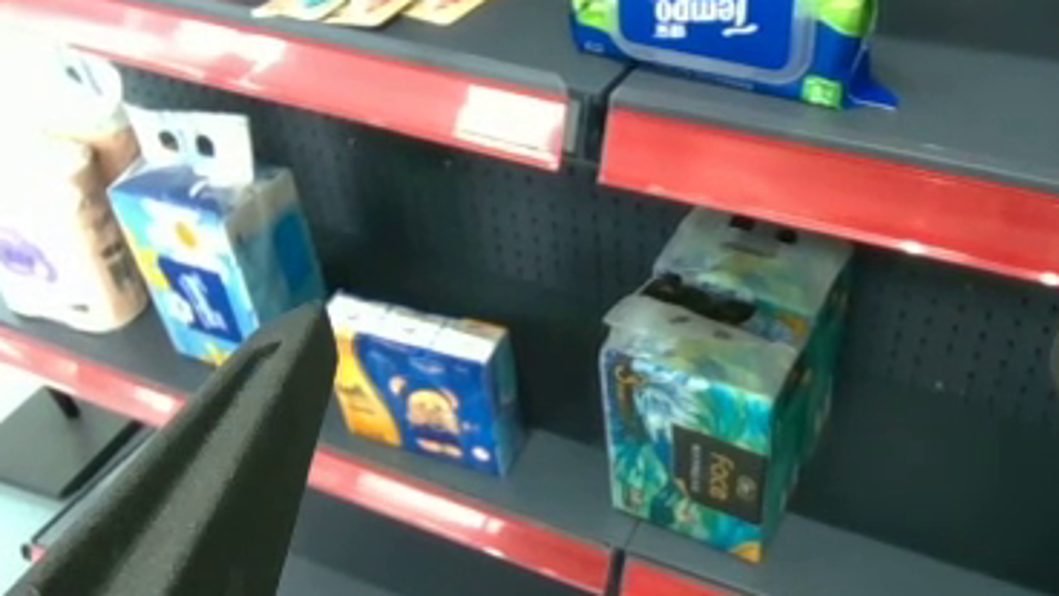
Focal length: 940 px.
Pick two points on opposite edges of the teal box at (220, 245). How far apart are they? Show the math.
Physical size ≈ 14.4 cm
Edge pixels: (146, 278), (298, 211)
Size in the image = sqrt((298 - 146)^2 + (278 - 211)^2) = 166 px
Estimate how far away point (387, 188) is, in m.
0.939
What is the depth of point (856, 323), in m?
0.824
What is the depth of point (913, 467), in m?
0.781
